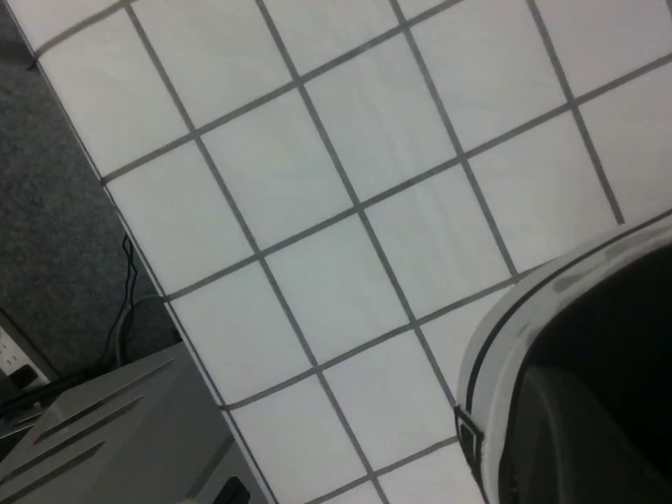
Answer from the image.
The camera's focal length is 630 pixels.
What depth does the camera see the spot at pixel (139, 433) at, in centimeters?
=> The camera is 71.1 centimeters from the spot at pixel (139, 433).
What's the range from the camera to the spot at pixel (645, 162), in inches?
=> Roughly 8.6 inches.
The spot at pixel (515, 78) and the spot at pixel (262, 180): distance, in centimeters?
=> Around 9.4 centimeters.
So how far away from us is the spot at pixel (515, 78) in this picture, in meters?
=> Looks like 0.215 meters.
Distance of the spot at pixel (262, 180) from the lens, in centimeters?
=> Close to 22.6 centimeters.
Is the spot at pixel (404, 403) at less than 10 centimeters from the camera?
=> nope
